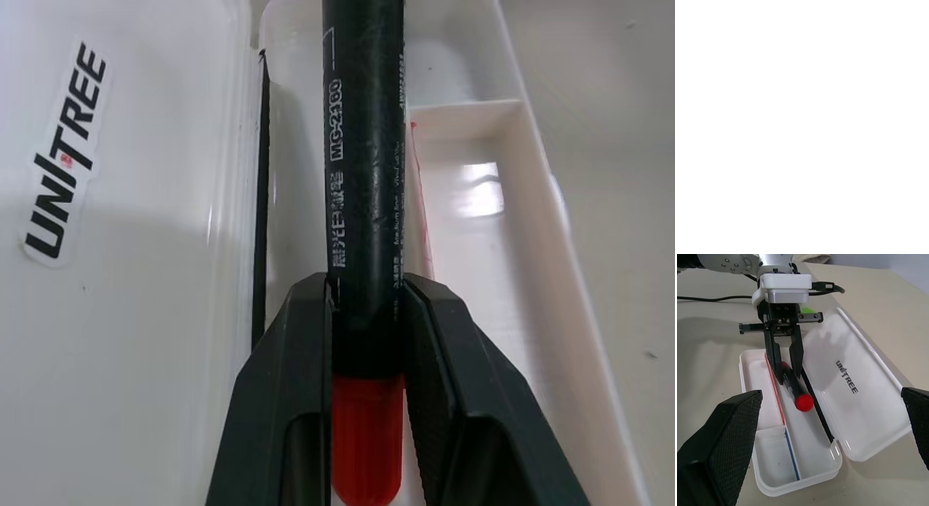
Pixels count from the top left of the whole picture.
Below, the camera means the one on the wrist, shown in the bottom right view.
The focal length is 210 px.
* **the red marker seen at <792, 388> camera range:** 23 cm.
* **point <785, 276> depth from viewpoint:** 18 cm.
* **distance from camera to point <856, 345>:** 23 cm.
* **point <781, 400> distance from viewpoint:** 27 cm.
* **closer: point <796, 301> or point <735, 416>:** Point <735, 416>.
